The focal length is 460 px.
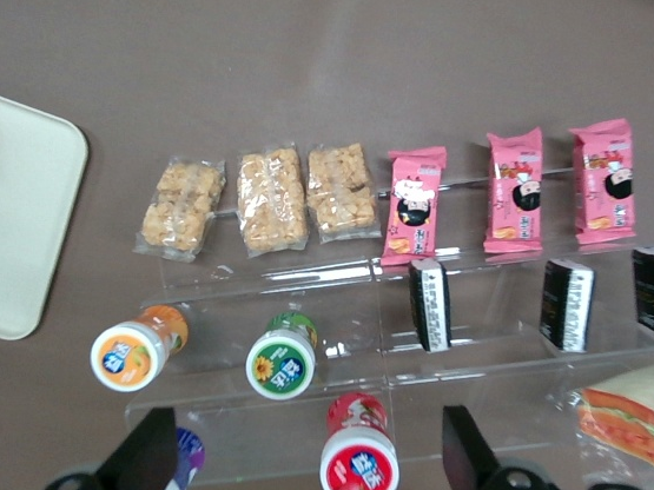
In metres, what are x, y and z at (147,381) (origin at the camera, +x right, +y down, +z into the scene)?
(-0.144, 0.110, 0.367)

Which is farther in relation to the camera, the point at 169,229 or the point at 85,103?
the point at 85,103

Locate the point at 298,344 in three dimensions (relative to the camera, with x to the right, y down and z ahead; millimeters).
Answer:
(-23, 82, 371)

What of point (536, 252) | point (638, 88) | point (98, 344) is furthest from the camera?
point (638, 88)

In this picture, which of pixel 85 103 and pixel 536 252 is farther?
pixel 85 103

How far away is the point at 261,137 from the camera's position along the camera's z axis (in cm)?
51.8

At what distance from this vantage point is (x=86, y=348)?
1.789 ft

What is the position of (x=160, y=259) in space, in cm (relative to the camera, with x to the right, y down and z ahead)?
(-19.2, 1.7, 53.3)

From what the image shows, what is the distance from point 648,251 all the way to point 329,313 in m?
0.33

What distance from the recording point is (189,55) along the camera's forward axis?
51.3 centimetres

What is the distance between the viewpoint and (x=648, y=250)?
0.41 metres

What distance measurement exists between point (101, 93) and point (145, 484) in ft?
1.67

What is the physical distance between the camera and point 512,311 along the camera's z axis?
519mm

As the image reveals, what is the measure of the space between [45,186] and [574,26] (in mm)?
623

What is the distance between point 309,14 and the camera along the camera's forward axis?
19.87 inches

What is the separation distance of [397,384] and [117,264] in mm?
358

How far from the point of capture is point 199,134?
520 mm

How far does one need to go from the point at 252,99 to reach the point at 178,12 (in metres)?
0.12

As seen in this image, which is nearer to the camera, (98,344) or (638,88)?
(98,344)

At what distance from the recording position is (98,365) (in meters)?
0.37

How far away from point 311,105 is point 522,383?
405 mm

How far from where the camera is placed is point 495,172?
0.45 m

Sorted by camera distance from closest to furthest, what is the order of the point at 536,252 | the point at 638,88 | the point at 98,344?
the point at 98,344
the point at 536,252
the point at 638,88
